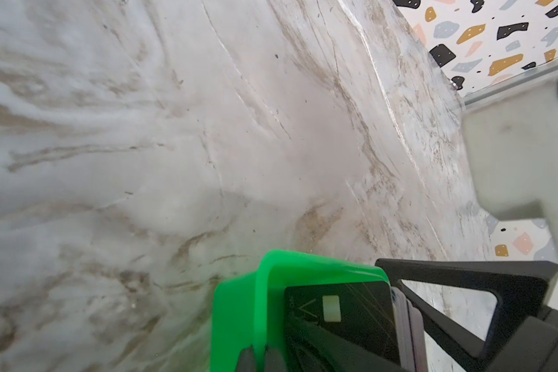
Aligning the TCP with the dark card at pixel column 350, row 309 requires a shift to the right.
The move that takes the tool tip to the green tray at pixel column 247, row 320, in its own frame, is 0.4 centimetres to the left, 1.0 centimetres up and 0.7 centimetres forward.
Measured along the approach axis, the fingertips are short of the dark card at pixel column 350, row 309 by 3.3 centimetres.
